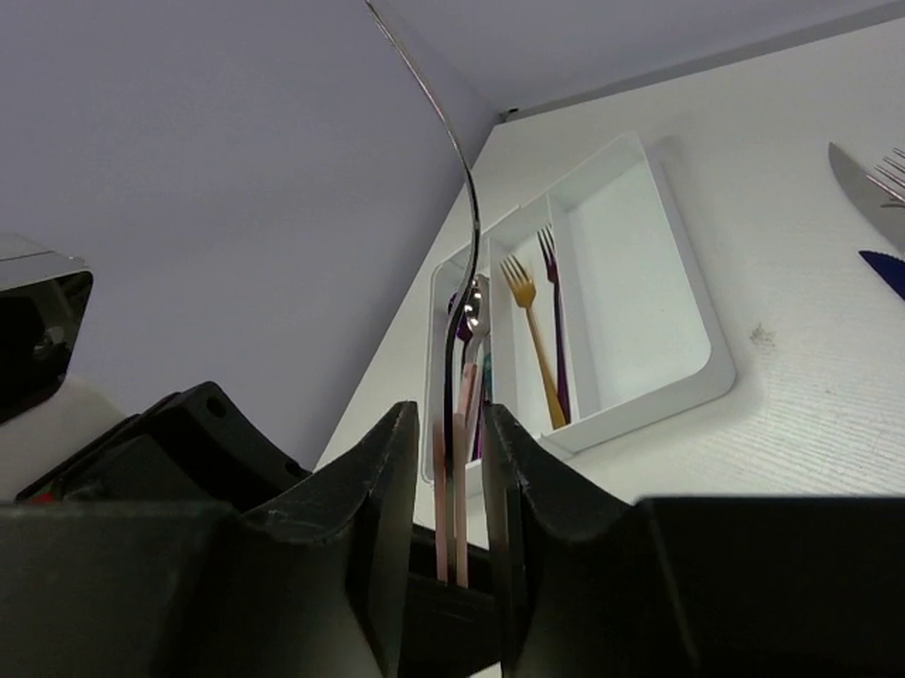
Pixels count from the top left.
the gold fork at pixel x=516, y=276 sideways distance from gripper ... 3 inches to the right
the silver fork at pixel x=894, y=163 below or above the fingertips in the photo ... Above
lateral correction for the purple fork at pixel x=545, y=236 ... Right
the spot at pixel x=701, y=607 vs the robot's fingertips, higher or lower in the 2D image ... Lower
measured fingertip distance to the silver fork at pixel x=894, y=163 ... 14 inches
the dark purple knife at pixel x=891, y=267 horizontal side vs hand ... Right
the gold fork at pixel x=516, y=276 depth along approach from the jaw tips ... 13 inches
